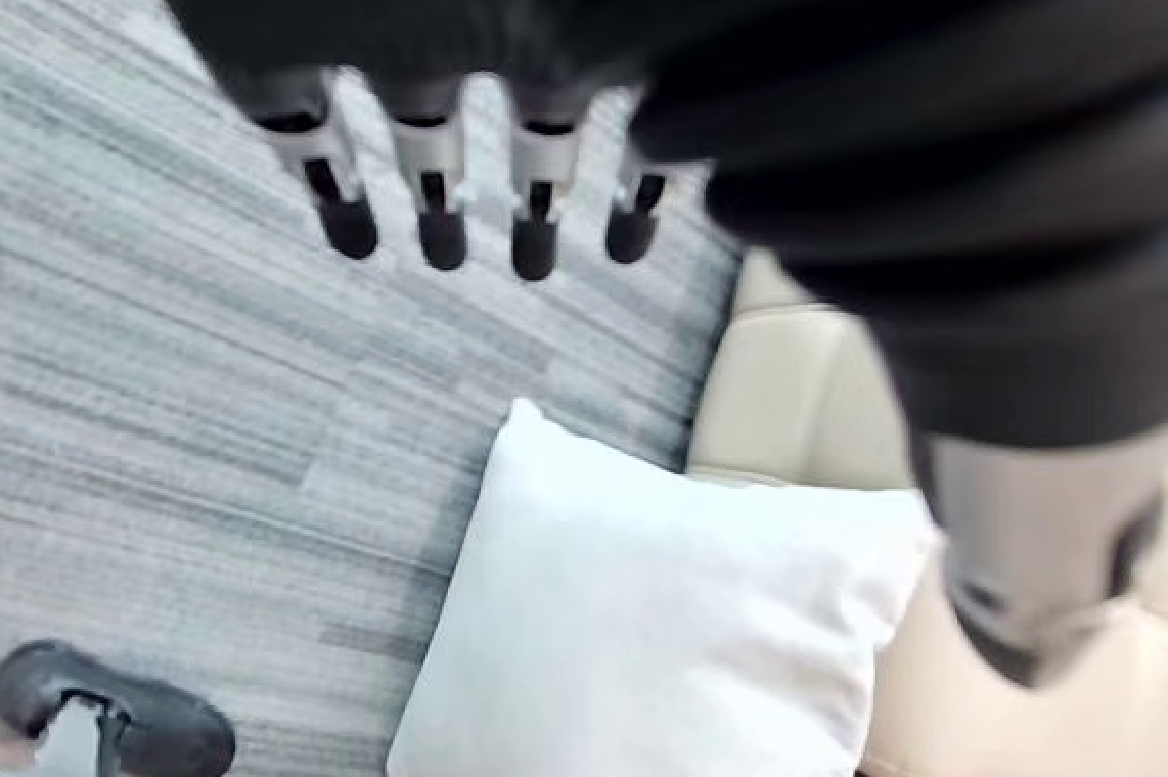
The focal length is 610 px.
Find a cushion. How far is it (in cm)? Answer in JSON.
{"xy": [647, 673], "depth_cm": 40.7}
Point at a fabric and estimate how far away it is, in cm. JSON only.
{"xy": [796, 409], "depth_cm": 59.1}
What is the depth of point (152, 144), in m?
0.49
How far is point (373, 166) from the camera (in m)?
0.57
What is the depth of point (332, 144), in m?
0.12
